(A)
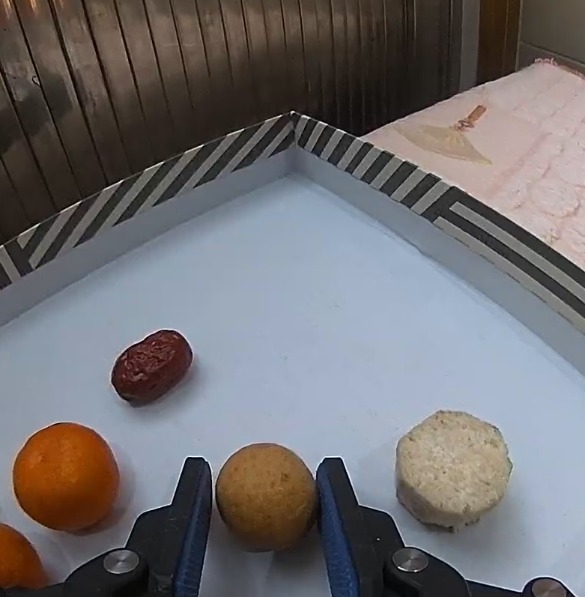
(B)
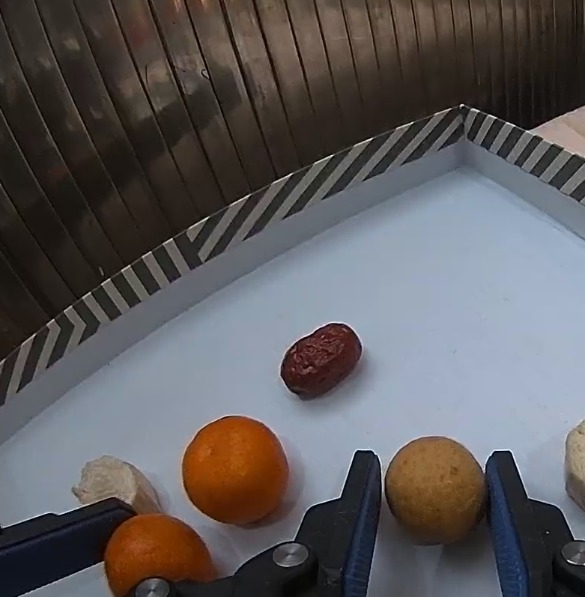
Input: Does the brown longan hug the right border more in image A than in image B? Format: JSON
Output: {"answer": "no"}
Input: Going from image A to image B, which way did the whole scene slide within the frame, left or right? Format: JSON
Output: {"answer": "right"}
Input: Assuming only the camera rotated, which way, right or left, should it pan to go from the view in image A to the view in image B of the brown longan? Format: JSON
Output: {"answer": "left"}
